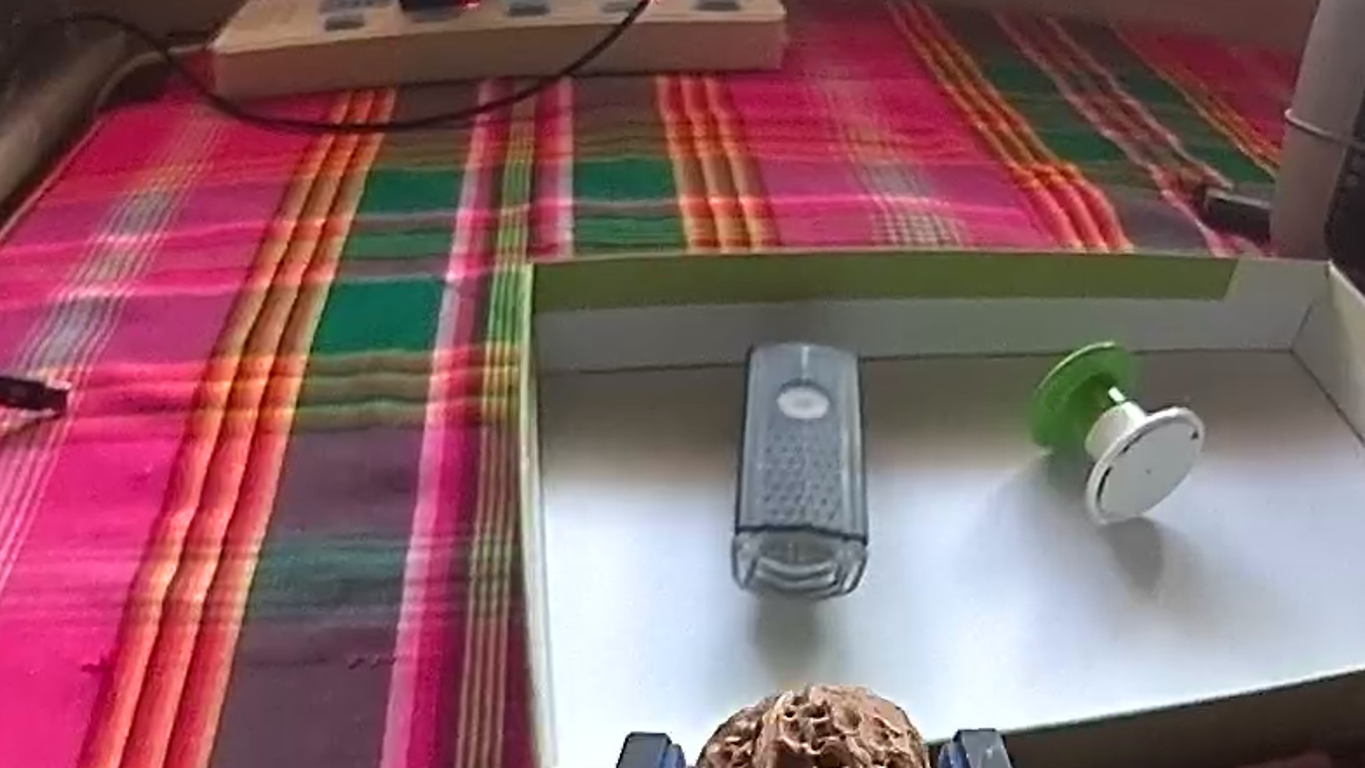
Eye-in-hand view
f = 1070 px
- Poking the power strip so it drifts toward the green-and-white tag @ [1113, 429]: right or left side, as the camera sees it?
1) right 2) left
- 2
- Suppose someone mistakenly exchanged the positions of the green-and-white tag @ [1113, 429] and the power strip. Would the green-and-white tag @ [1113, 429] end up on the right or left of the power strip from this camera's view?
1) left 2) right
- 1
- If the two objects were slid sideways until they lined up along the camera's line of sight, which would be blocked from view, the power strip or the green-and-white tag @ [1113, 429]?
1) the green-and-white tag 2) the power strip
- 2
